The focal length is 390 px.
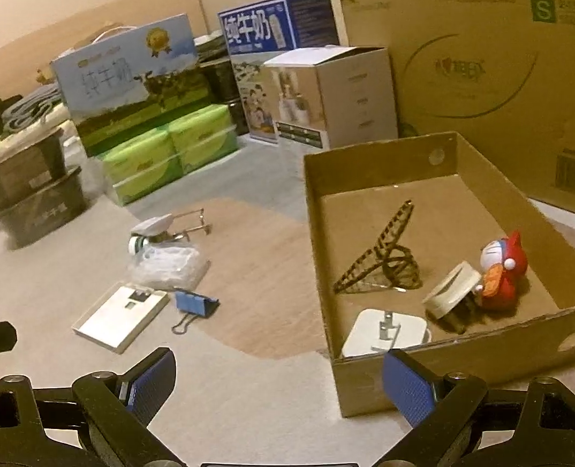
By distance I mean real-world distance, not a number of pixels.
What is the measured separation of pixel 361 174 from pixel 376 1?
250 mm

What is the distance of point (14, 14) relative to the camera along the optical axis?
4.172 ft

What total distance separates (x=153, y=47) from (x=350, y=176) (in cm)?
45.5

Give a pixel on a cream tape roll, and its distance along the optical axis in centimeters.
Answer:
(452,293), 29.7 centimeters

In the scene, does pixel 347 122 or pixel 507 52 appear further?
pixel 347 122

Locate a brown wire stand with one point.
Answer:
[379,257]

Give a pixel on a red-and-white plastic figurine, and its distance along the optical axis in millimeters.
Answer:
(501,266), 297 millimeters

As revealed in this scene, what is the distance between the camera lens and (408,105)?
0.54m

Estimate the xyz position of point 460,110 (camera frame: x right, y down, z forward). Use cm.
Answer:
(22.4, -16.3, 47.0)

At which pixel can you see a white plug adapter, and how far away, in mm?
(384, 333), 276 mm

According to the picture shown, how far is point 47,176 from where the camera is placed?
653 mm

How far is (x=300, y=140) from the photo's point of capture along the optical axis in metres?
0.56

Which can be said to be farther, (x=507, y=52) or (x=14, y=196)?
(x=14, y=196)

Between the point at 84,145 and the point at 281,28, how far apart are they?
1.325 feet

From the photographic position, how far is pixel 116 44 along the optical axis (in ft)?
2.05

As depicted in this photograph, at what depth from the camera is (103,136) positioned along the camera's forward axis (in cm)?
67.3

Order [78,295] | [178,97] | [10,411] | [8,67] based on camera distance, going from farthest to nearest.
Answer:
1. [8,67]
2. [178,97]
3. [78,295]
4. [10,411]

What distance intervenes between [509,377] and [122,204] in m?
0.65

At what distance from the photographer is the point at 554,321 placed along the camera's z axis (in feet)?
0.72

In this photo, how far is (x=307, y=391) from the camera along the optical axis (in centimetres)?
29.1

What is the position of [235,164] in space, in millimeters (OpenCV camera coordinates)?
(-94, -126, 723)
